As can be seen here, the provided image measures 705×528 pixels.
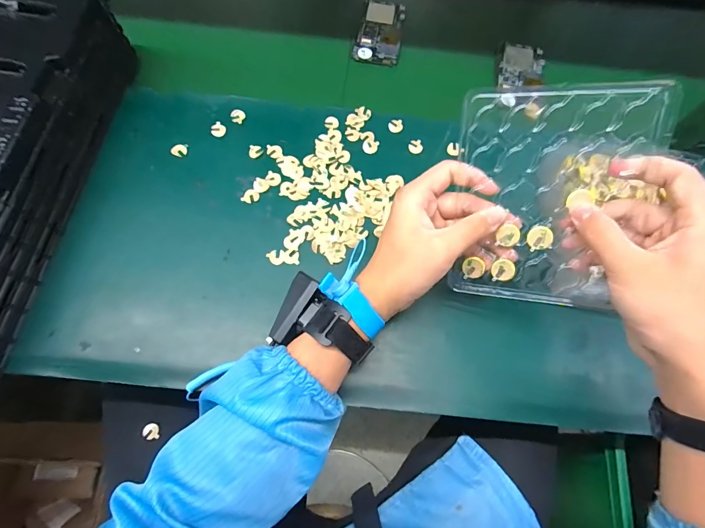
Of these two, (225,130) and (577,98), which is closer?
(577,98)

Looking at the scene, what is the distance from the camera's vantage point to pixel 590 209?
0.285m

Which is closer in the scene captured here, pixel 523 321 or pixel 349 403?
pixel 349 403

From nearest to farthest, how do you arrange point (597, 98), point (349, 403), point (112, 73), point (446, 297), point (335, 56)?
point (597, 98)
point (349, 403)
point (446, 297)
point (112, 73)
point (335, 56)

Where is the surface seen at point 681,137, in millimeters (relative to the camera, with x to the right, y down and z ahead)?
(384, -148, 429)

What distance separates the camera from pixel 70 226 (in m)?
0.421

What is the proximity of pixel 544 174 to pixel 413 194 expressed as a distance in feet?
0.348

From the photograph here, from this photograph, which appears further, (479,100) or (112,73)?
(112,73)

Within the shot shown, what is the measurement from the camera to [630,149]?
0.900ft

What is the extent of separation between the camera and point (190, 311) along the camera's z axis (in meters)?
0.388

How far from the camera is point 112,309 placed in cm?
38.7

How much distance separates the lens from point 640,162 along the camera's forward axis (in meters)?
0.276

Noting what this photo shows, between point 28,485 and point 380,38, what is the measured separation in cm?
106.3

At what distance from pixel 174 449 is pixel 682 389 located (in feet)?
1.217

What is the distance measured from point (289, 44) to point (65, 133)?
0.314 m

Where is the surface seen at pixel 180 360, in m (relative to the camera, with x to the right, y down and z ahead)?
(-0.173, 0.097, 0.370)

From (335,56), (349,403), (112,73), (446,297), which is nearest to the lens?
(349,403)

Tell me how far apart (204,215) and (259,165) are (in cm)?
8.8

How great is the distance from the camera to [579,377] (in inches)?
15.09

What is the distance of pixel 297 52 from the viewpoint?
0.532 m

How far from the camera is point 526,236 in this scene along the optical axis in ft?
1.036

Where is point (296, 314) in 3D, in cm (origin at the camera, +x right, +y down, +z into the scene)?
(-5.2, 4.7, 34.6)

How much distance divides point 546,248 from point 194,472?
33.7 cm
